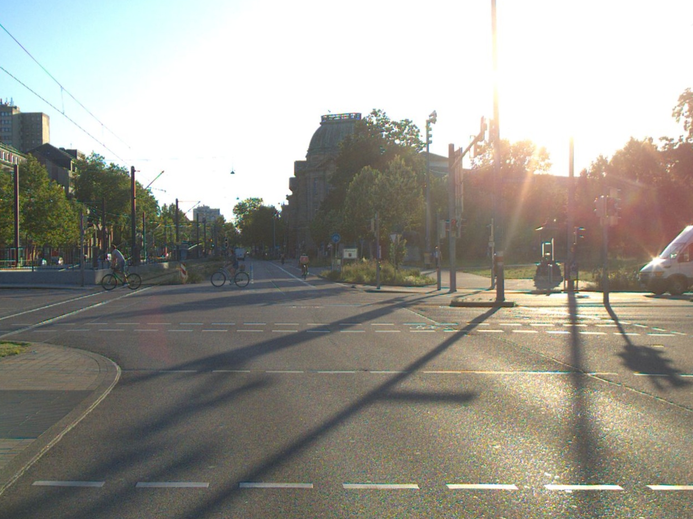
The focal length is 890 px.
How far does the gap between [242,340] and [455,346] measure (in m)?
3.79

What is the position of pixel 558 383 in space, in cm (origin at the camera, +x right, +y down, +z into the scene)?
(257, 144, 1106)

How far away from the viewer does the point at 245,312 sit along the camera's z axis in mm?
23364

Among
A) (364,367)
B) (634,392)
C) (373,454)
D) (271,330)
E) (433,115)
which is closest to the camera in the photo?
(373,454)

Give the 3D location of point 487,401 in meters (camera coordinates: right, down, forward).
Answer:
(1.50, 1.46, 9.69)

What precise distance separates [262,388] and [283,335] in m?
6.84

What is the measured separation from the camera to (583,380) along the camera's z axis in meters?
11.2

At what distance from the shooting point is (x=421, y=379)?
36.5ft

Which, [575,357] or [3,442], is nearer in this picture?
[3,442]

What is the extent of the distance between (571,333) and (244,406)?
10759mm

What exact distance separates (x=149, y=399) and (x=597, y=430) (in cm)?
452

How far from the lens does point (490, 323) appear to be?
19822mm

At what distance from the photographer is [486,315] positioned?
2235 centimetres

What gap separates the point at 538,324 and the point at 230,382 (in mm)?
10721

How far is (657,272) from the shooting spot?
117ft

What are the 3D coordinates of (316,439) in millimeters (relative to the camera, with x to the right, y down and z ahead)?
(-248, 1443, 7465)

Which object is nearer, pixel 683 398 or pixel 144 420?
pixel 144 420

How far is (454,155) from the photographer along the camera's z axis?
1603 inches

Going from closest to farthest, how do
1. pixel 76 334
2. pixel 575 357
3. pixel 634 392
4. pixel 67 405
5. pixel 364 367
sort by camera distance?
1. pixel 67 405
2. pixel 634 392
3. pixel 364 367
4. pixel 575 357
5. pixel 76 334

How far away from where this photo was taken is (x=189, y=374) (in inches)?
445

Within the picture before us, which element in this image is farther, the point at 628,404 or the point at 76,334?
the point at 76,334

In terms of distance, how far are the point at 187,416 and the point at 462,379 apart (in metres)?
4.09

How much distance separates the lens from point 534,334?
17.5m
